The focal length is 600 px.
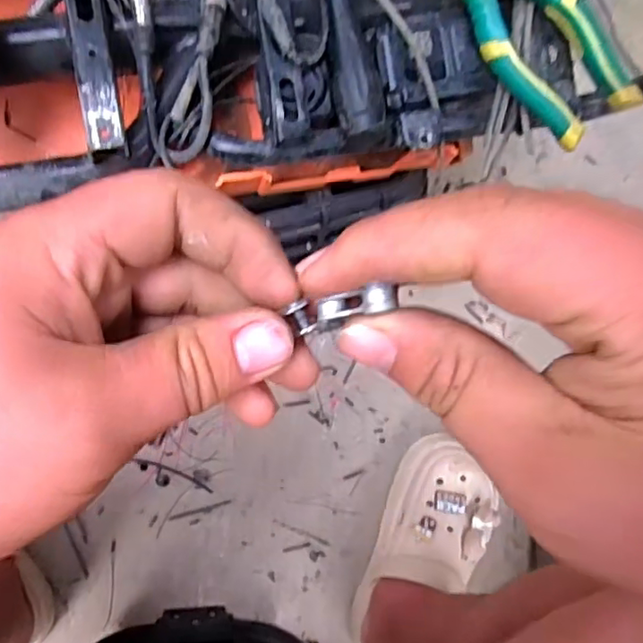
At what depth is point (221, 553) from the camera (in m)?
0.663

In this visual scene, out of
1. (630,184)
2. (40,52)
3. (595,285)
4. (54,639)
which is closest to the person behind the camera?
(595,285)

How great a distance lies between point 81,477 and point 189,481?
56.2 centimetres

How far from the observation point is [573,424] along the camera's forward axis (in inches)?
5.26

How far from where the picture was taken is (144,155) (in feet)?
1.344

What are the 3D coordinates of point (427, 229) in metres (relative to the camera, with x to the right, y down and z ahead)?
(0.021, -0.018, 0.133)

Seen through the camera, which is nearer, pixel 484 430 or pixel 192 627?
pixel 484 430

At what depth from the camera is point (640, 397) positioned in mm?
124

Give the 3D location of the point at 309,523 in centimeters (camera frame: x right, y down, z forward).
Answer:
(-1.8, 24.1, 69.1)

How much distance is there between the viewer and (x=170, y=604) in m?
0.647

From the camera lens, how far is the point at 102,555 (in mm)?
633

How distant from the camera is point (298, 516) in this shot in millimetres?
688

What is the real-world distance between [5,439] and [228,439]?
0.566 m

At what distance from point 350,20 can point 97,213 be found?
328 mm

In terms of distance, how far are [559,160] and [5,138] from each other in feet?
2.009

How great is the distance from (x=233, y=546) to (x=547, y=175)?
0.571 meters

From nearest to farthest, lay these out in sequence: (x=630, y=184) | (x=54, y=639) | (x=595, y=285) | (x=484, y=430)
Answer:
1. (x=595, y=285)
2. (x=484, y=430)
3. (x=54, y=639)
4. (x=630, y=184)

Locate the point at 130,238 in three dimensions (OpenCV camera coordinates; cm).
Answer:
(-4.8, -2.0, 14.4)

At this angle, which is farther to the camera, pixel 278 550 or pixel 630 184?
pixel 630 184

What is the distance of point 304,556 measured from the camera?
68.8 cm

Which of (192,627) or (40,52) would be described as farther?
(192,627)

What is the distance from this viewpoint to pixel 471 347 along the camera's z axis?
0.149 metres
